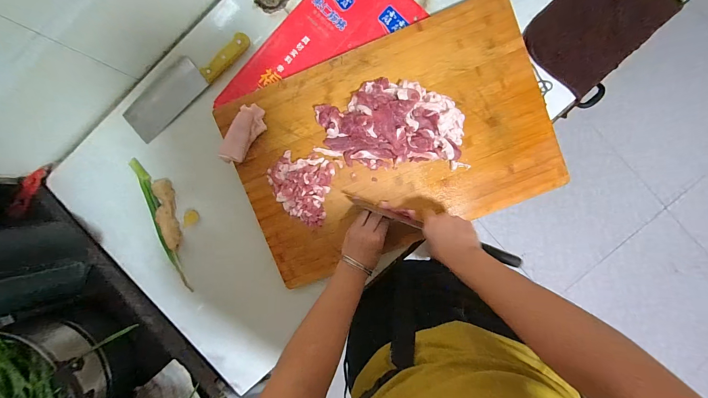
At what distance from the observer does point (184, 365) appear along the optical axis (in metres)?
0.570

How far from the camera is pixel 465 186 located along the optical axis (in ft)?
1.827

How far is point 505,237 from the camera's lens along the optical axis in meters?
1.280

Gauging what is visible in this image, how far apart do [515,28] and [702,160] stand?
142.1cm

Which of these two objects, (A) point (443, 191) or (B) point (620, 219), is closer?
(A) point (443, 191)

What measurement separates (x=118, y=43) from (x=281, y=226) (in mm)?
427

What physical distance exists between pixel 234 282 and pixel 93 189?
1.111 ft

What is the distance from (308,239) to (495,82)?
1.474 feet

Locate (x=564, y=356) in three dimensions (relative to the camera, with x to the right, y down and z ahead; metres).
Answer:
(0.220, 0.165, 0.312)

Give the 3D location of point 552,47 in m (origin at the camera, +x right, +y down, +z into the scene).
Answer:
(0.373, -0.284, 0.559)

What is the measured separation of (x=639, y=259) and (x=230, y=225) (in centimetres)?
157.6

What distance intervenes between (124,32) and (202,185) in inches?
11.54

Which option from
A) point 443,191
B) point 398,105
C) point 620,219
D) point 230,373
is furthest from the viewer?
point 620,219

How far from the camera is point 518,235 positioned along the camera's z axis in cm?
127.6

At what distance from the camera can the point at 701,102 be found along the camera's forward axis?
1278 millimetres

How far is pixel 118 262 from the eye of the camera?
609 mm

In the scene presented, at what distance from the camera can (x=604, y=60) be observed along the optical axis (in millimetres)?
555

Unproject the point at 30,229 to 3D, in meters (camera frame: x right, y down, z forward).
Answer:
(-0.624, 0.060, 0.576)

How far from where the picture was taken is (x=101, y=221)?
2.016ft

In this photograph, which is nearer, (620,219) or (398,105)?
(398,105)

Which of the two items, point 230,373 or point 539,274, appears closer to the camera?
point 230,373

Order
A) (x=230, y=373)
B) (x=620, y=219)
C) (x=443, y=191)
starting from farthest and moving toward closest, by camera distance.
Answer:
(x=620, y=219), (x=230, y=373), (x=443, y=191)

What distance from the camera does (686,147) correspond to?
4.241 ft
